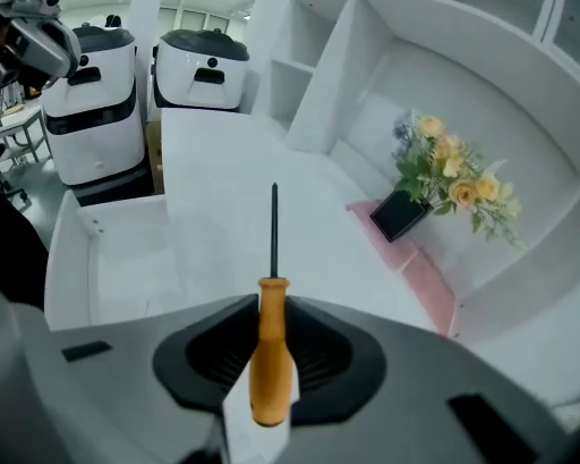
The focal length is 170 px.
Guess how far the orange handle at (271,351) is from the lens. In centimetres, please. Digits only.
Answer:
10.7
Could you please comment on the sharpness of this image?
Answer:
Somewhat soft, with wide-angle distortion.
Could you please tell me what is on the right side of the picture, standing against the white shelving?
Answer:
It is a bunch of yellow and peach flowers with green leaves in a dark vase.
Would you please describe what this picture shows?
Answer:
A gripper holds a screwdriver in front of a white desk with an open drawer, with flowers in a dark vase to the right and white and black machines in the background.
